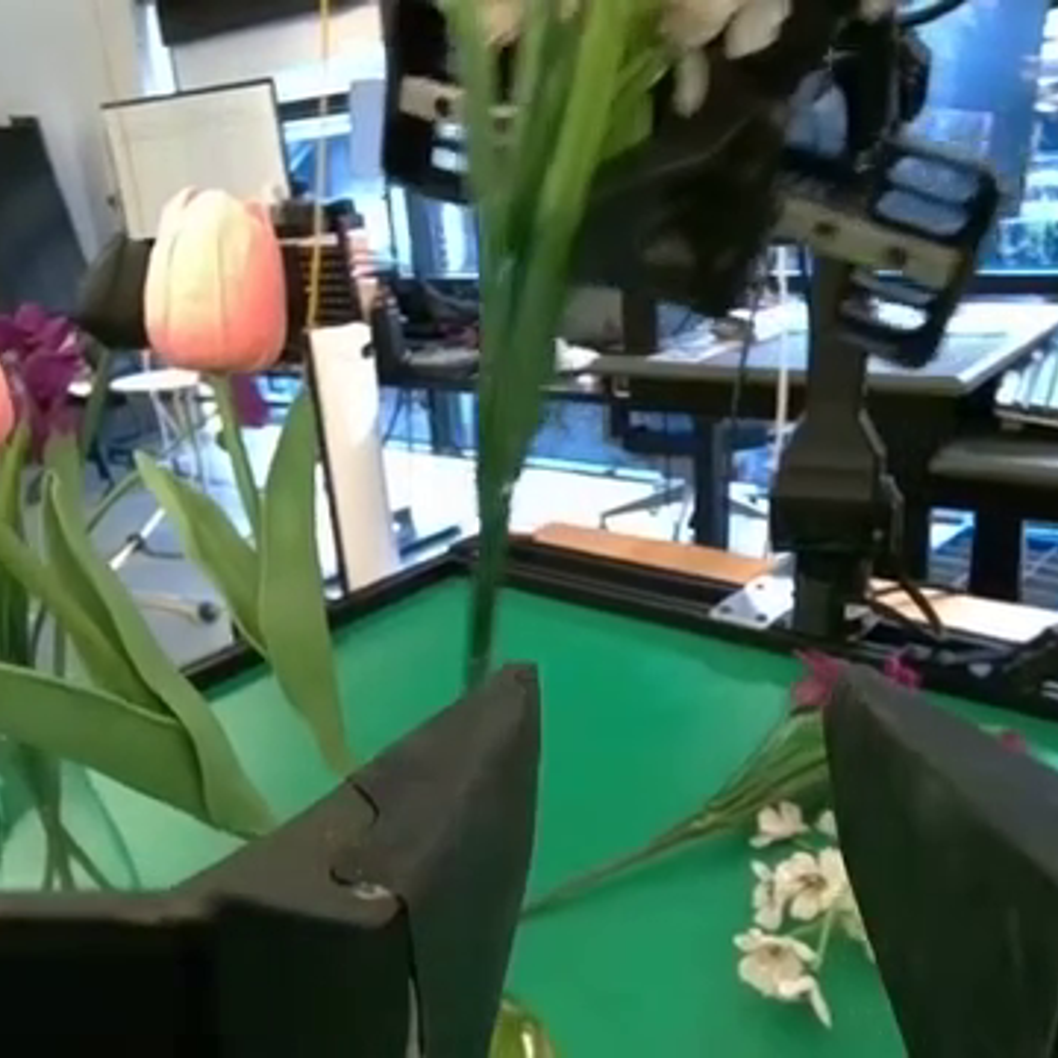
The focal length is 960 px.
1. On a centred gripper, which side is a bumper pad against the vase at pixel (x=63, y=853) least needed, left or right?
right
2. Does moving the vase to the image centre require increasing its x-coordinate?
yes
